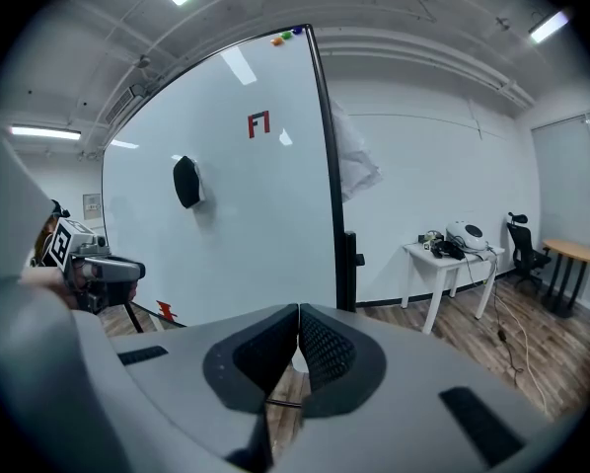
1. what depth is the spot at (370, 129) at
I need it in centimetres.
126.2 cm
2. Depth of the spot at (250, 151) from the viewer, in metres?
0.284 m
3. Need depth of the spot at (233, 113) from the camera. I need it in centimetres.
27.3 cm
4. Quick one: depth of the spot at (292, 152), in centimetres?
27.1 cm
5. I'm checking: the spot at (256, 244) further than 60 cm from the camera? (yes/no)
no
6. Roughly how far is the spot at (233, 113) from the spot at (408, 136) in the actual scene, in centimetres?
182.8 cm
